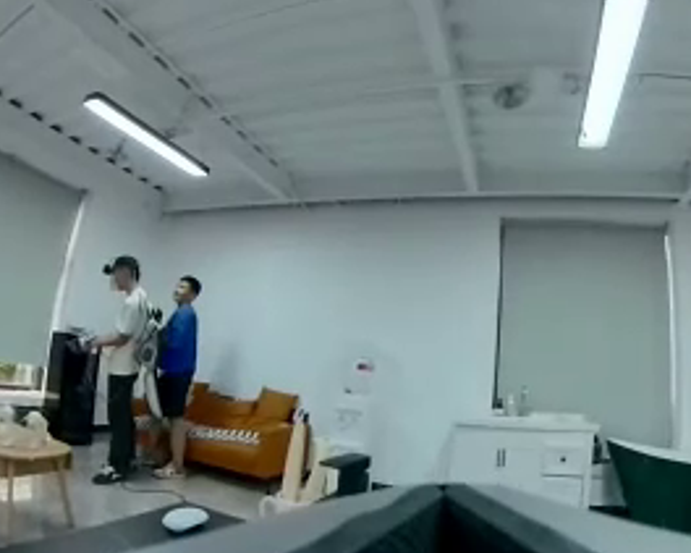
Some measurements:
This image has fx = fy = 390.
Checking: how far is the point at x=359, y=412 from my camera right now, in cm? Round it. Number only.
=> 297
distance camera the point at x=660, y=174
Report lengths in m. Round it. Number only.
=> 2.57
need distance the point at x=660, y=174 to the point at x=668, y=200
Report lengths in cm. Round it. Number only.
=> 31
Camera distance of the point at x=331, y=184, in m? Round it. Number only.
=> 3.78
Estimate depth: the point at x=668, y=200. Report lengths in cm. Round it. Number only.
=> 269
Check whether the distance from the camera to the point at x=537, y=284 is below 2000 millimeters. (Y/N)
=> N
